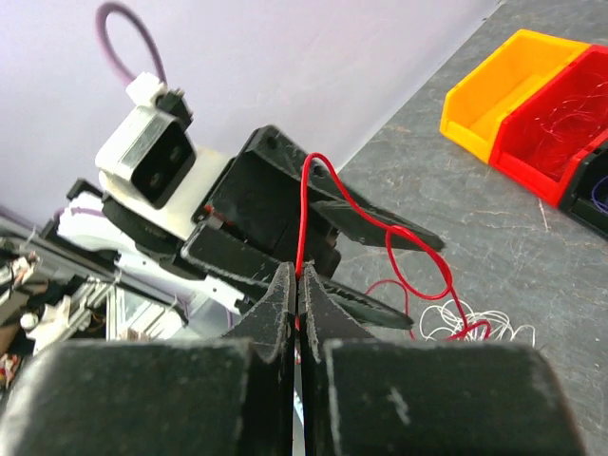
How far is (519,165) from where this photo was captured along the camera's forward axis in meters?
0.482

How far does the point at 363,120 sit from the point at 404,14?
0.720ft

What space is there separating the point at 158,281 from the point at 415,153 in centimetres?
62.5

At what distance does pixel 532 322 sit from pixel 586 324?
0.050m

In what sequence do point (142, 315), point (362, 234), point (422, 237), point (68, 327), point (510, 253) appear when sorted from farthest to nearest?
point (68, 327), point (142, 315), point (510, 253), point (362, 234), point (422, 237)

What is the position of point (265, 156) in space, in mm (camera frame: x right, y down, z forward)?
(-21, -41, 212)

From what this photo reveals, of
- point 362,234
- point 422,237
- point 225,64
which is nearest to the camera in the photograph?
point 422,237

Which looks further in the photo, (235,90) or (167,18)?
(235,90)

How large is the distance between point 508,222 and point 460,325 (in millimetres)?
155

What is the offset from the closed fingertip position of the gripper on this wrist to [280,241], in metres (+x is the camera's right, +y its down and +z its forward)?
(-0.011, -0.010, 0.080)

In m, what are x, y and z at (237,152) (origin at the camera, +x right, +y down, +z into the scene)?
(-0.133, -0.155, 0.755)

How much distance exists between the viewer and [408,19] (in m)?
0.750

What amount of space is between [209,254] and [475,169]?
506mm

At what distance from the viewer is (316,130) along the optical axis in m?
0.801

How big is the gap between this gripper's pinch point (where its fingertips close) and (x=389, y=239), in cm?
8.9

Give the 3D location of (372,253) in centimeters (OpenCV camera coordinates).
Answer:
(11.7, 4.1, 61.7)

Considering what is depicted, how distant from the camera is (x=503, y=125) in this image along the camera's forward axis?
1.611 feet

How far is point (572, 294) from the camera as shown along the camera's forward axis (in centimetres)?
41.2

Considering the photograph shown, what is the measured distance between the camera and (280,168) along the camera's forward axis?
0.216 m

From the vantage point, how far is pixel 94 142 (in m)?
0.642

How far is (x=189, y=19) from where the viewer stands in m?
0.603

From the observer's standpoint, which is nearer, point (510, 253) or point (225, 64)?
point (510, 253)

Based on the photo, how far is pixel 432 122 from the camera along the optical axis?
68.5cm

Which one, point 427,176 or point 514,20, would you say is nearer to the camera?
point 427,176

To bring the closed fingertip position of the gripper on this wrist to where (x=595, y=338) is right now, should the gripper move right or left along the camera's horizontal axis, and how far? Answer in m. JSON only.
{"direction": "right", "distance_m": 0.305}

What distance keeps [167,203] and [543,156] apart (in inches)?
20.29

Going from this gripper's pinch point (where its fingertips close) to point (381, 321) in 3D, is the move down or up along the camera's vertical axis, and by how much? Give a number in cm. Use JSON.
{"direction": "down", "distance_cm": 2.9}
